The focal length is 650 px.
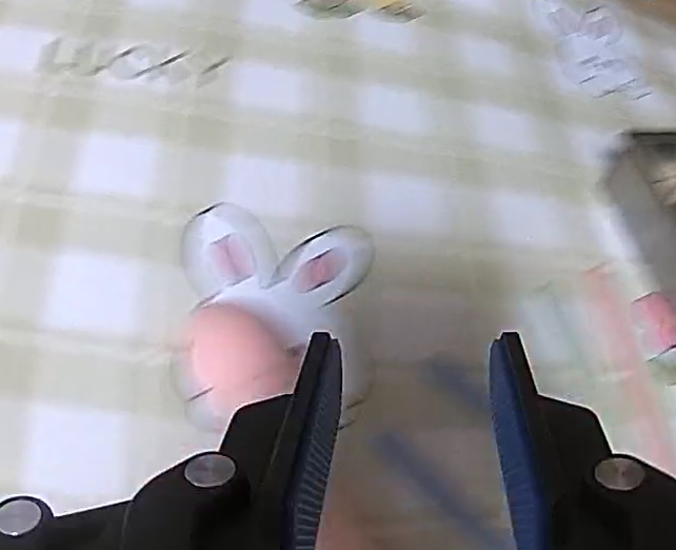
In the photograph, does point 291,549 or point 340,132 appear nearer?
point 291,549

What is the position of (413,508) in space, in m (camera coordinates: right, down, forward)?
(0.026, 0.088, 0.230)

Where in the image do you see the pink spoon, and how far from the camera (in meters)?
[249,364], 0.241 meters

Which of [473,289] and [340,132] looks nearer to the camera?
[473,289]

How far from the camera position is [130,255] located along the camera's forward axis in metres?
0.249

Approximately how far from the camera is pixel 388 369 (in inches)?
10.07

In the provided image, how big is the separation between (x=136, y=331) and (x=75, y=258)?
3.9 cm

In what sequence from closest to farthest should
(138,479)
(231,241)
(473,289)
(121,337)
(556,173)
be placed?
(138,479)
(121,337)
(231,241)
(473,289)
(556,173)

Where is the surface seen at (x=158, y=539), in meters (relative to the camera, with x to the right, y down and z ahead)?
(-0.022, 0.032, 0.071)

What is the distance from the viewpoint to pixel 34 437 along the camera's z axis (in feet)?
0.673

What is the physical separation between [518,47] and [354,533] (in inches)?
12.47

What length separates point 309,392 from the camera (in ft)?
0.351

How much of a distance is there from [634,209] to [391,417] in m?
0.178

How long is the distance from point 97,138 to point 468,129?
19.1cm

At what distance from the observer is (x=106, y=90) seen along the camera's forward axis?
28.5 cm

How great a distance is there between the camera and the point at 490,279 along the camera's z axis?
0.956 feet

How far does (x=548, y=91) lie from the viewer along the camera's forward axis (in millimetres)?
377

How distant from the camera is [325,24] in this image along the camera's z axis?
1.149 ft
